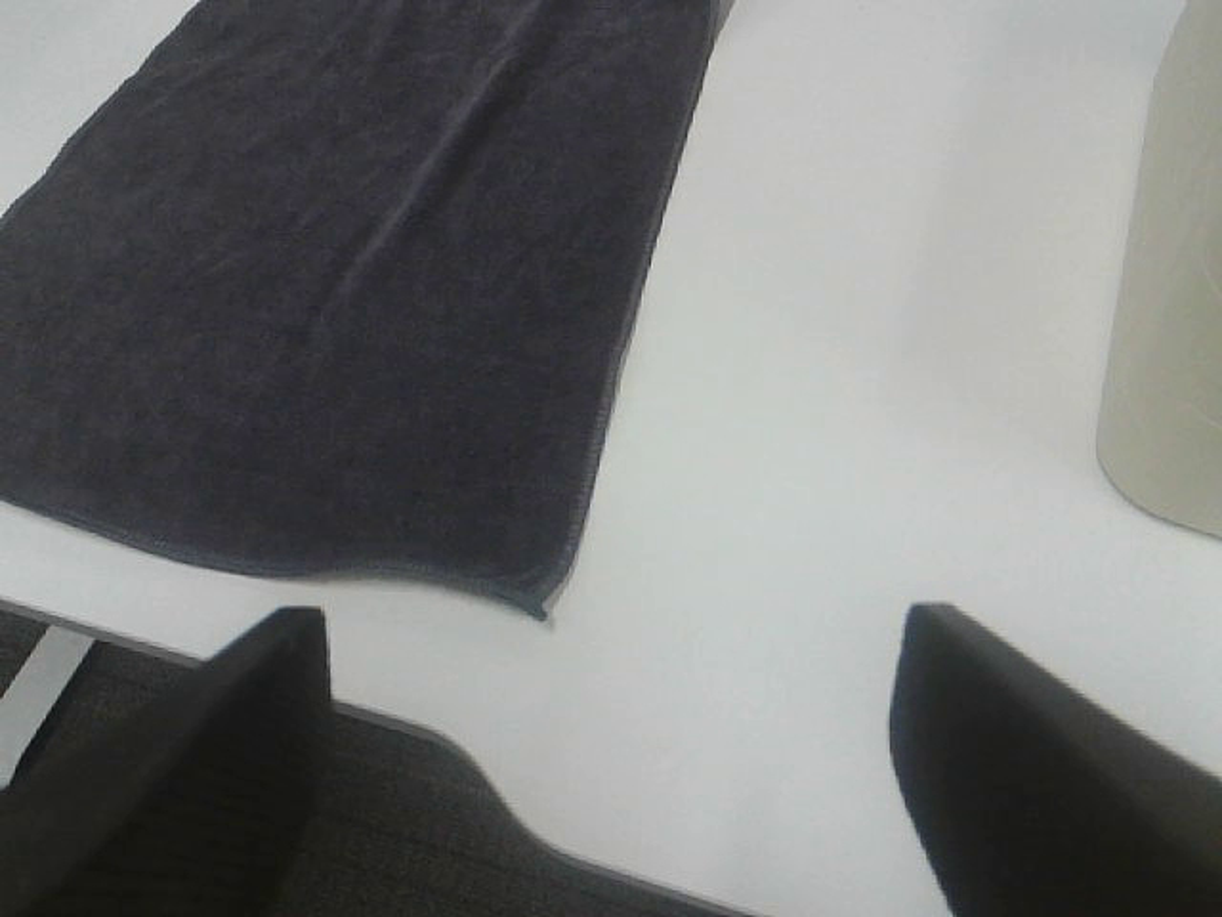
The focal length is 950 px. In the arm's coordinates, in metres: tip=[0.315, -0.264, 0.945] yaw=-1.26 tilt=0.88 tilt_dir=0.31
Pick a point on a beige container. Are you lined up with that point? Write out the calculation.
Beige container: pixel (1169, 306)
Going straight down, the gripper lands at: (597, 857)
Error right in the image ≈ 0.201 m
Error up in the image ≈ 0.170 m
Image right, in the arm's axes = (cos(yaw), sin(yaw)) = (cos(-1.26), sin(-1.26)) = (0.306, -0.952)
Image up, in the arm's axes = (-sin(yaw), cos(yaw)) = (0.952, 0.306)
Move = error right * image right + error up * image up = 0.201 * (0.306, -0.952) + 0.170 * (0.952, 0.306) = (0.223, -0.139) m
Target = tip + move = (0.315, -0.264) + (0.223, -0.139) = (0.538, -0.403) m
Length of the move = sqrt(0.223^2 + (-0.139)^2) = 0.263 m
Lined up (within 0.02 m)? 0.263 >= 0.02, so no
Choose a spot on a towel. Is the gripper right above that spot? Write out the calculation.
Towel: pixel (363, 268)
Going straight down, the gripper lands at: (597, 857)
Error right in the image ≈ -0.112 m
Error up in the image ≈ 0.262 m
Image right, in the arm's axes = (cos(yaw), sin(yaw)) = (cos(-1.26), sin(-1.26)) = (0.306, -0.952)
Image up, in the arm's axes = (-sin(yaw), cos(yaw)) = (0.952, 0.306)
Move = error right * image right + error up * image up = -0.112 * (0.306, -0.952) + 0.262 * (0.952, 0.306) = (0.215, 0.187) m
Target = tip + move = (0.315, -0.264) + (0.215, 0.187) = (0.530, -0.077) m
Length of the move = sqrt(0.215^2 + 0.187^2) = 0.285 m
Lined up (within 0.02 m)? 0.285 >= 0.02, so no
